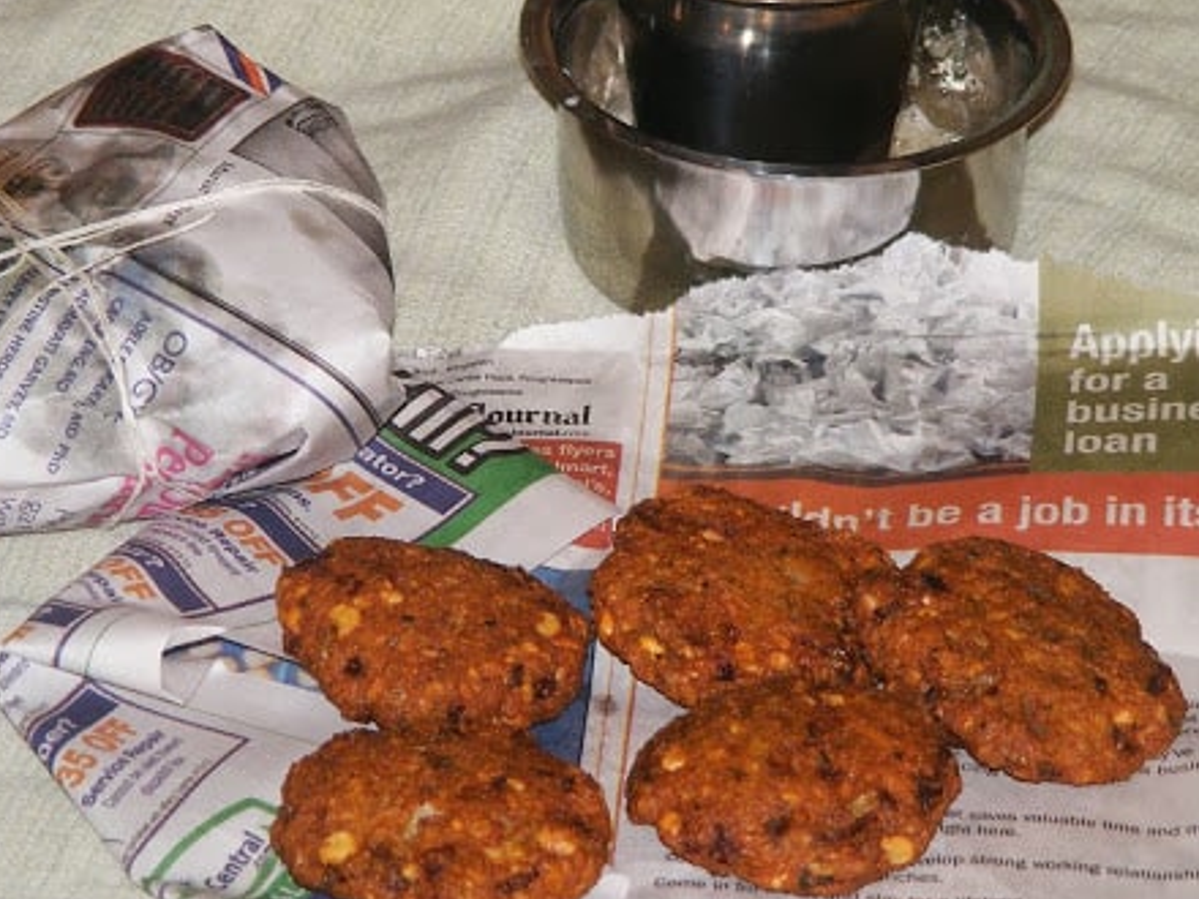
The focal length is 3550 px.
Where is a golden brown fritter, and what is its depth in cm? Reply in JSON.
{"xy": [445, 829], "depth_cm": 59.4}
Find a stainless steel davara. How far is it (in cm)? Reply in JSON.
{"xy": [767, 202], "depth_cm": 68.6}
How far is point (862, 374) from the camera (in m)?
0.69
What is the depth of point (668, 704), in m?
0.64
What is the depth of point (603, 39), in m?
0.76
